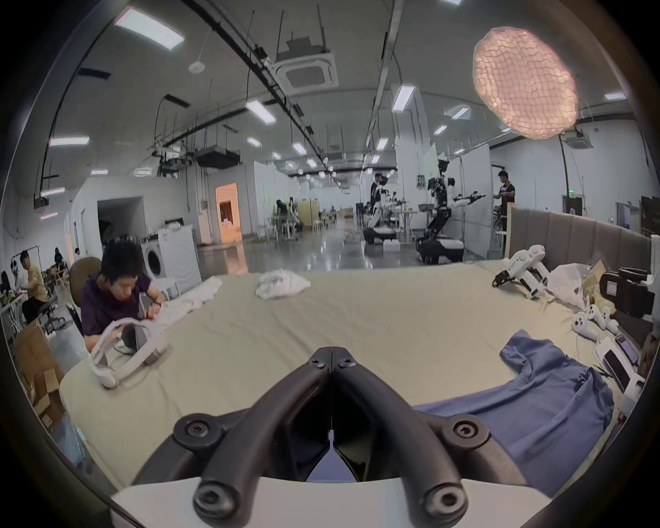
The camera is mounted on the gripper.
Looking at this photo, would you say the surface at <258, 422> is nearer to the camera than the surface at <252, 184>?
yes
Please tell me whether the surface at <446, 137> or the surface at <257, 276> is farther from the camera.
the surface at <446, 137>
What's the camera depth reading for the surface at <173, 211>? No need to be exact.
roughly 532cm
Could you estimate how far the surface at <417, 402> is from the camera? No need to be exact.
roughly 27cm
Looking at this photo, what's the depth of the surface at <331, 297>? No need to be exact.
roughly 73cm
